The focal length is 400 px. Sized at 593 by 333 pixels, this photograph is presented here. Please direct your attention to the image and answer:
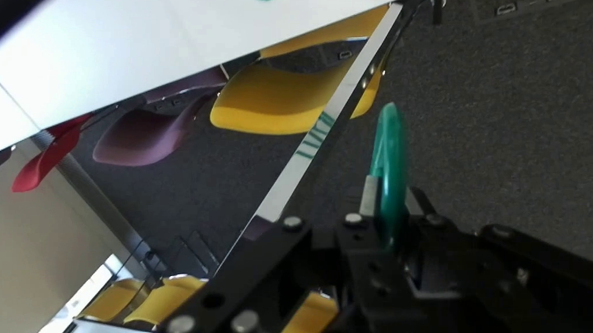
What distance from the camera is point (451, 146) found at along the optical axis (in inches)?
67.14

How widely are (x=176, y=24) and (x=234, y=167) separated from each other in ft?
4.864

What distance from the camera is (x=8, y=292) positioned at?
2.972 m

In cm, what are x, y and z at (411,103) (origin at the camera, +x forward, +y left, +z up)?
(164.8, -48.4, 26.6)

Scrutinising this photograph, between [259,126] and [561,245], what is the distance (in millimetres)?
1594

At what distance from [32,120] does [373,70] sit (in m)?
1.434

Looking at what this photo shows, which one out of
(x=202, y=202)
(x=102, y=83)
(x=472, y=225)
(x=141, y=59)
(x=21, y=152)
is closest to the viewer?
(x=141, y=59)

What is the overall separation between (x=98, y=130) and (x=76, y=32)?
5.827ft

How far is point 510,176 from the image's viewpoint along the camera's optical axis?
168.9 cm

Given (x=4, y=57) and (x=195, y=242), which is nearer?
(x=4, y=57)

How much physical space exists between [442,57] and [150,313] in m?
2.122

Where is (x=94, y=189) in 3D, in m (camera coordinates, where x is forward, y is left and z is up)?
(3.263, 1.640, -0.181)

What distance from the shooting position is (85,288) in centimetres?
341.7

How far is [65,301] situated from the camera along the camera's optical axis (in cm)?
325.9

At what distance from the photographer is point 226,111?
1.051m

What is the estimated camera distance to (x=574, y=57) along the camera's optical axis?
4.295ft

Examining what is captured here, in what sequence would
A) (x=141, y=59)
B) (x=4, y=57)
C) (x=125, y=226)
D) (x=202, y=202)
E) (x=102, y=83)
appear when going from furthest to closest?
(x=125, y=226), (x=202, y=202), (x=4, y=57), (x=102, y=83), (x=141, y=59)

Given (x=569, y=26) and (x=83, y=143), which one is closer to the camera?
(x=569, y=26)

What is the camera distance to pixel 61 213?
327.8cm

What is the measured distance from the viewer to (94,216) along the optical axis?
3.464 m

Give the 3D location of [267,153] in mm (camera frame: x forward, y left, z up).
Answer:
(2196, 160, 72)

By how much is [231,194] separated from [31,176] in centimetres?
110.3

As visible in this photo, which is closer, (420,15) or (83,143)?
(420,15)
